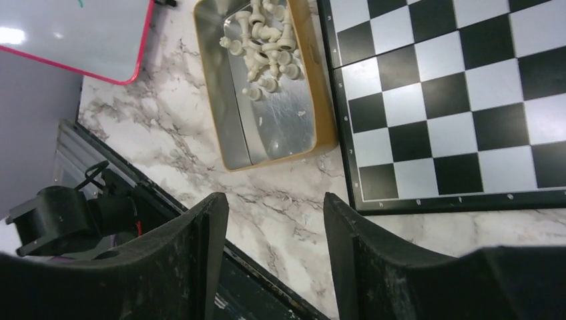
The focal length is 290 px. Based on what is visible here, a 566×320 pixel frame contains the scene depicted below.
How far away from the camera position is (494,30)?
8.20 inches

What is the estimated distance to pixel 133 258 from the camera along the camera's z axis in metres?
0.067

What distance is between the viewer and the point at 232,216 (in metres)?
0.378

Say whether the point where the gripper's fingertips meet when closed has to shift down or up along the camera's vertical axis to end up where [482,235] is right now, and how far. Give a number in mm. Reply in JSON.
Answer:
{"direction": "down", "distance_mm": 42}

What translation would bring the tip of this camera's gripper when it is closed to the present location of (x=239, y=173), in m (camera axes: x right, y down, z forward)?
(-0.052, -0.005, 0.216)

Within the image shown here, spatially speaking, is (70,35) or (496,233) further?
(70,35)

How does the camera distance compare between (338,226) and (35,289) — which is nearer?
(35,289)

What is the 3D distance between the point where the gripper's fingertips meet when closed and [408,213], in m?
0.154

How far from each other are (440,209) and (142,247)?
231 mm

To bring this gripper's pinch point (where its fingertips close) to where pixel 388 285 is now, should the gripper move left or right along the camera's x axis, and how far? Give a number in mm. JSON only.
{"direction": "right", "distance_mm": 24}

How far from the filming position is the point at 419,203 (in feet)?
0.803

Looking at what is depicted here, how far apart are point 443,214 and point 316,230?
0.126m

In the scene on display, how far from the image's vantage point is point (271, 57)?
31.1cm

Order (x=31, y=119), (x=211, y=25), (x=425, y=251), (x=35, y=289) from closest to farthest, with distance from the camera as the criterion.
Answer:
1. (x=35, y=289)
2. (x=425, y=251)
3. (x=211, y=25)
4. (x=31, y=119)

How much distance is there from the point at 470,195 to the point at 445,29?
0.131 m

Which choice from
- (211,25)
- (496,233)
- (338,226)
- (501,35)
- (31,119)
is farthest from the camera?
(31,119)

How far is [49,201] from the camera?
37.4cm

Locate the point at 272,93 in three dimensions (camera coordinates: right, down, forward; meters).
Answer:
(-0.014, -0.077, 0.327)

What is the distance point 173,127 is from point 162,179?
0.085 meters

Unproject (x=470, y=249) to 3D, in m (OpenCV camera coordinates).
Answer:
(0.157, 0.074, 0.242)

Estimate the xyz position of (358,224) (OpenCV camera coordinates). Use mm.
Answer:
(25, 21, 98)

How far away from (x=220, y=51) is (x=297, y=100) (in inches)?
4.54

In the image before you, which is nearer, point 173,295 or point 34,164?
point 173,295

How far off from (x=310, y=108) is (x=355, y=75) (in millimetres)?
60

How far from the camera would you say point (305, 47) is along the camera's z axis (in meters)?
0.263

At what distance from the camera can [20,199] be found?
2.022ft

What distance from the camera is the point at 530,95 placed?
0.660 feet
